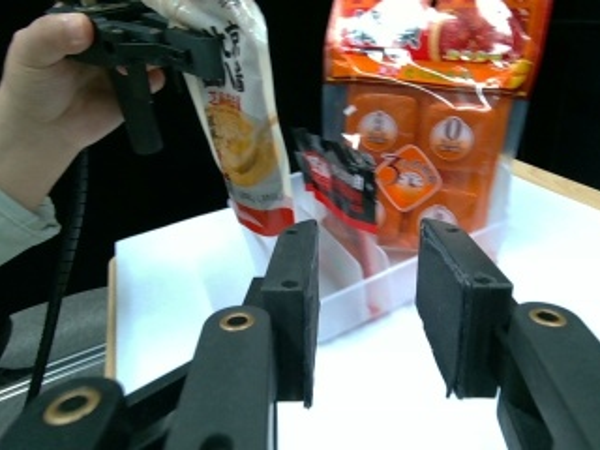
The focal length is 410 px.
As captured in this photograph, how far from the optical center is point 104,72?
325mm

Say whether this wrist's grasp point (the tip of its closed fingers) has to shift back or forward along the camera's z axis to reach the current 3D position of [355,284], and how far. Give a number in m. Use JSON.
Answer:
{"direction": "forward", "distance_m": 0.196}

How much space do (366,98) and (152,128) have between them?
18.8 cm

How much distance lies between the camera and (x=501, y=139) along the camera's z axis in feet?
1.126

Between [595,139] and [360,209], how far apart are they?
156.1cm

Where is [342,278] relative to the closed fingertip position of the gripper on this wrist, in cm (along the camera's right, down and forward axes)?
(1.8, 3.9, 23.5)

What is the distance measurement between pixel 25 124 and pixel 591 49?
1641mm

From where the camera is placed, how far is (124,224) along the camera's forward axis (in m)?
1.305

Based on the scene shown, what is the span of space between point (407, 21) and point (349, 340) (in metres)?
0.283

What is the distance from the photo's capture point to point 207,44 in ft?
0.769

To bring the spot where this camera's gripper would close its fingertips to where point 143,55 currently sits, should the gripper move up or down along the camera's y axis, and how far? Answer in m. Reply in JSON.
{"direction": "up", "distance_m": 0.110}

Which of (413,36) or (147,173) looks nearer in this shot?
(413,36)

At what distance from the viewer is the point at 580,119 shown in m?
1.424

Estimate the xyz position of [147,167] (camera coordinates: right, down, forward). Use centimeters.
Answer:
(-44.7, -16.9, 124.3)

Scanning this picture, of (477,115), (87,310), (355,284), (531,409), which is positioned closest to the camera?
(531,409)

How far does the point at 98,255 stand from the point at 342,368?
3.980ft

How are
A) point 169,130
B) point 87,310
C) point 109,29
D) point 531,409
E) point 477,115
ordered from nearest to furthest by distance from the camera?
point 531,409 < point 109,29 < point 477,115 < point 169,130 < point 87,310

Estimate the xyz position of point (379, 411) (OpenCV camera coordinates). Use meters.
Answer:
(0.054, 0.125, 0.269)

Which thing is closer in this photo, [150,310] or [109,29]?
[109,29]

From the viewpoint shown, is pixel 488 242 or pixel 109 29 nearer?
pixel 109 29

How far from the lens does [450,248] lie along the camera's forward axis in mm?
87

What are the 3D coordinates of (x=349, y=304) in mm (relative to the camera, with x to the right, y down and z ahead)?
(39, 62, 314)

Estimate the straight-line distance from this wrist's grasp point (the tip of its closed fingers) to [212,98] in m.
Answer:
0.187

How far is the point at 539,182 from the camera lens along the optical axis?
527 millimetres

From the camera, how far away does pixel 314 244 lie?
3.69 inches

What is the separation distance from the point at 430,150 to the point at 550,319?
1.044 feet

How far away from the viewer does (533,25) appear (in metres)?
0.318
